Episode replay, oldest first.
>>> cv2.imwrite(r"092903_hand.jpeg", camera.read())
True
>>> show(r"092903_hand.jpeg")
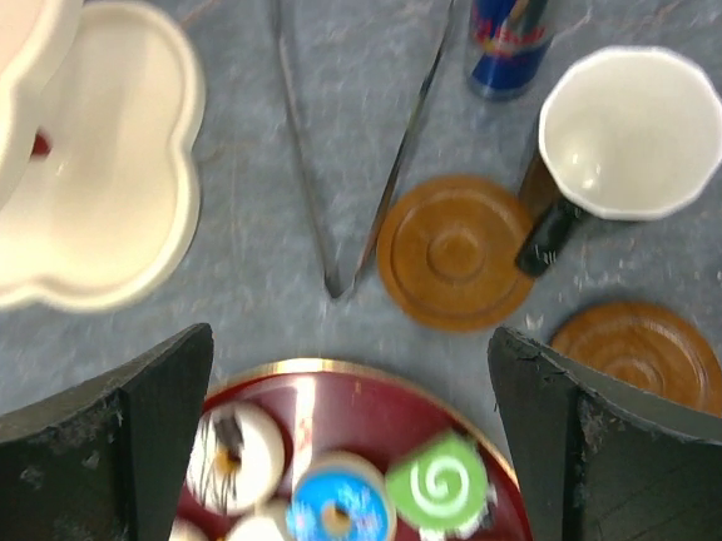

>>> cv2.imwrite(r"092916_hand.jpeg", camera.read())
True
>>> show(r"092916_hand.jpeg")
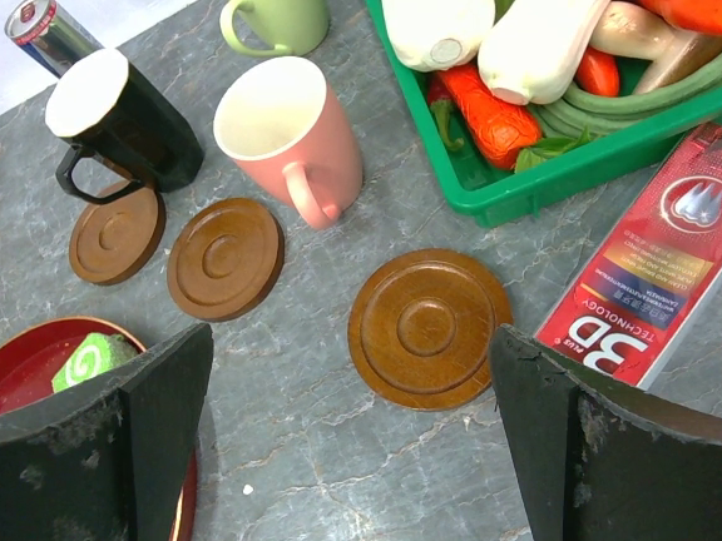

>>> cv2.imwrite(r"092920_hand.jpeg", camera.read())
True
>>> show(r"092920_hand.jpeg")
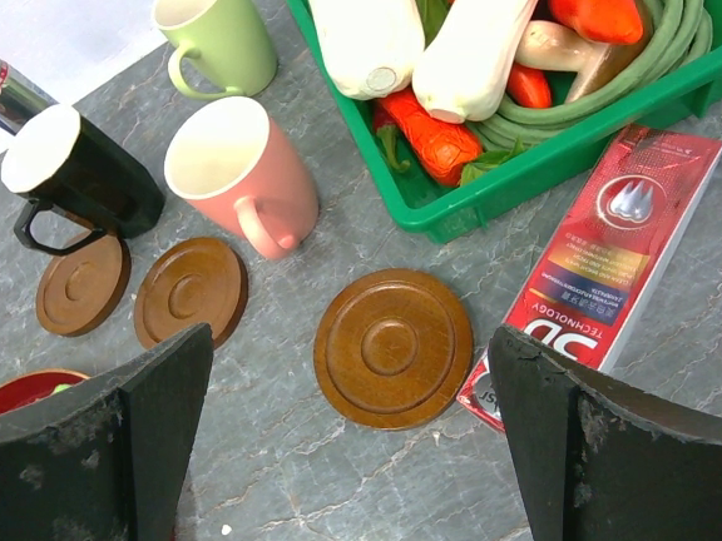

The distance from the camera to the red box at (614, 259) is 26.6 cm.
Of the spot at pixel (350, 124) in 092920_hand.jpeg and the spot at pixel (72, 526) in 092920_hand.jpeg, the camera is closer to the spot at pixel (72, 526) in 092920_hand.jpeg.
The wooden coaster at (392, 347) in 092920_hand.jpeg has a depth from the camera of 32.7 cm.
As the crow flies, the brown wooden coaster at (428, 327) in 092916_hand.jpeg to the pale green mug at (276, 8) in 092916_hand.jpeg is 30.4 cm.
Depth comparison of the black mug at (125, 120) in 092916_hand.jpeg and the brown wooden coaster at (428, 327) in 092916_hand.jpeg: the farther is the black mug.
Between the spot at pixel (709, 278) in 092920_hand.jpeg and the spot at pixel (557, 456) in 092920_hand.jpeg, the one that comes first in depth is the spot at pixel (557, 456) in 092920_hand.jpeg.
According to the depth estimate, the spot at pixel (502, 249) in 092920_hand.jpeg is 33.4 cm from the camera.
